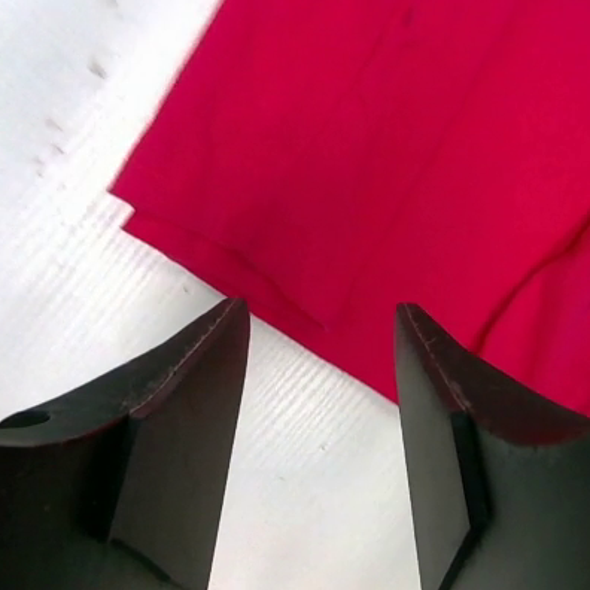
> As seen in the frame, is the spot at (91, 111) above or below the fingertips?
Above.
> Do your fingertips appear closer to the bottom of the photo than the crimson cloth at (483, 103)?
Yes.
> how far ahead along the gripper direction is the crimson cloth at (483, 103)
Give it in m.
0.141 m.
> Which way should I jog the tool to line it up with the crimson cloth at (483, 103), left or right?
Right.
